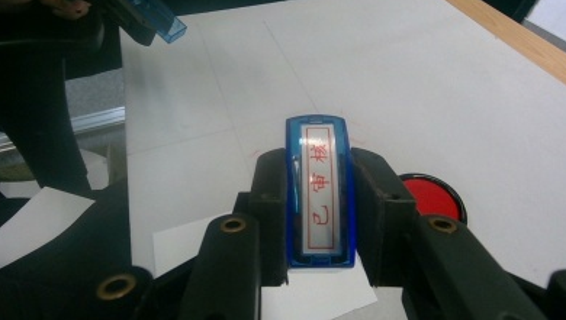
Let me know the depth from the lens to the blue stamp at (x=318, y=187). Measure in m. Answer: 0.090
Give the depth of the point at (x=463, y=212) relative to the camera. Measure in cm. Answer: 24.8
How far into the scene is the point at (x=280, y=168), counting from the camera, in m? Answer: 0.092
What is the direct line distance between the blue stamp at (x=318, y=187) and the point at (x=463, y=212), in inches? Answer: 8.3
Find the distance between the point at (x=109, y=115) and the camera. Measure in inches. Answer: 50.4
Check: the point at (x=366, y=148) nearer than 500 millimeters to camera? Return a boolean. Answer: true
